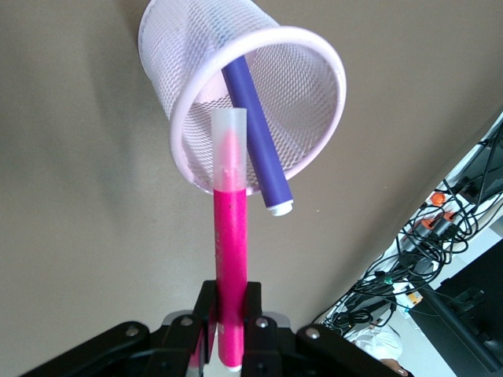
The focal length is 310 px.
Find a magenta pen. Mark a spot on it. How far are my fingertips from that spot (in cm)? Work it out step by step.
Where the fingertips would meet: at (233, 300), depth ~ 16.4 cm
Magenta pen: at (228, 121), depth ~ 12.2 cm
Ahead = object depth - fingertip depth = 12.2 - 16.4 = -4.2 cm
Right of the fingertips ~ 0.1 cm
Down from the fingertips ~ -8.7 cm
Distance = sqrt(ahead**2 + right**2 + down**2) = sqrt((-4.2)**2 + 0.1**2 + (-8.7)**2) = 9.7 cm
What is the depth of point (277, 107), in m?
0.200
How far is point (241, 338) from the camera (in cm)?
14.8
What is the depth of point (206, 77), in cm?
11.3
